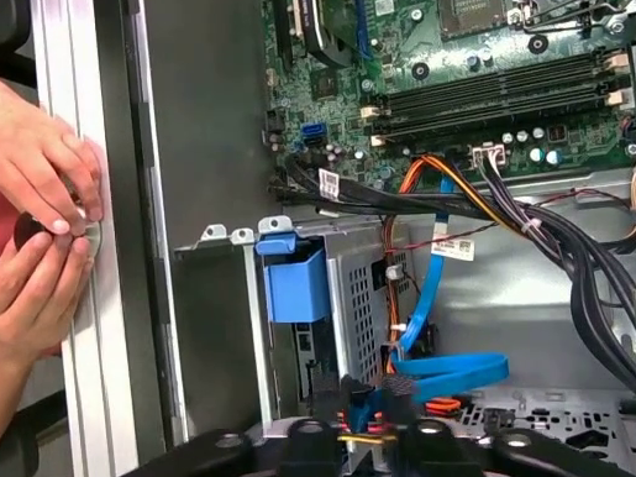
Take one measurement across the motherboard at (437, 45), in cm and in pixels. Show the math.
True size ≈ 25.1 cm
Edge pixels: (266, 48), (633, 43)
Size in pixels = √((633 - 266)² + (48 - 43)²) = 367 px
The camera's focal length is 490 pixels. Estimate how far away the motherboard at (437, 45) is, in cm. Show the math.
Depth = focal length · true size / size in pixels = 490 · 25.1 / 367 = 33.5 cm
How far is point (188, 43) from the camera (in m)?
0.284
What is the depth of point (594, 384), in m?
0.311
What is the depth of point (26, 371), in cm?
53.1
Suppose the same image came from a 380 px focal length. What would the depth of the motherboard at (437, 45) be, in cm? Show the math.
Depth = focal length · true size / size in pixels = 380 · 25.1 / 367 = 26.0 cm
